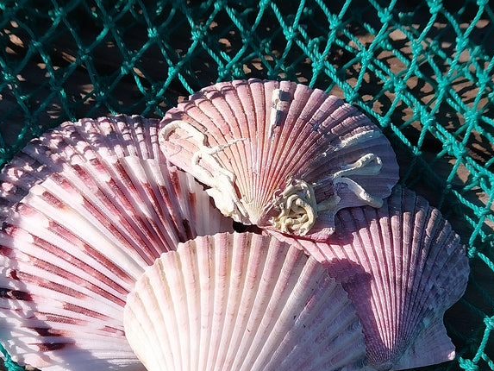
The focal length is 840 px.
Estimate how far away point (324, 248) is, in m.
0.245
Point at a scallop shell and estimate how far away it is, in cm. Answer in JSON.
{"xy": [84, 244], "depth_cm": 23.9}
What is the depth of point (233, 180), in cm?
24.2
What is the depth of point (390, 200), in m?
0.256
